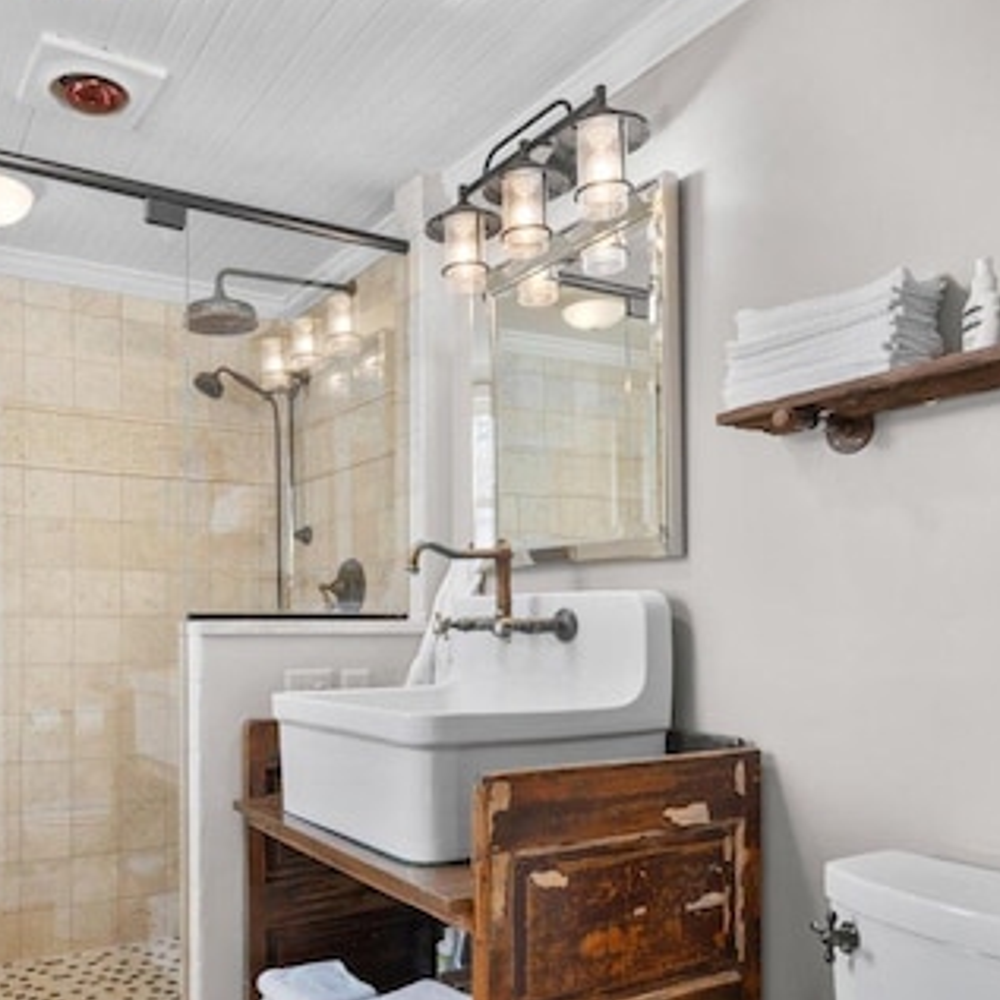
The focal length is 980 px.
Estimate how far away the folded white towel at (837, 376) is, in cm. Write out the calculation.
Edges: (723, 387), (935, 355)
Physical size ≈ 32.0 cm
Apparent size = √((935 − 723)² + (387 − 355)²) = 214 px
Distance from the camera = focal length × physical size / apparent size = 980 × 32.0 / 214 = 146.5 cm
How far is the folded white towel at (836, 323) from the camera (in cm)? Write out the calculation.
Edges: (736, 329), (939, 311)
Physical size ≈ 29.1 cm
Apparent size = √((939 − 736)² + (329 − 311)²) = 204 px
Distance from the camera = focal length × physical size / apparent size = 980 × 29.1 / 204 = 139.8 cm
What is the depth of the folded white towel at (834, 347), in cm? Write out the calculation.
Edges: (726, 357), (940, 335)
Physical size ≈ 31.0 cm
Apparent size = √((940 − 726)² + (357 − 335)²) = 215 px
Distance from the camera = focal length × physical size / apparent size = 980 × 31.0 / 215 = 141.3 cm
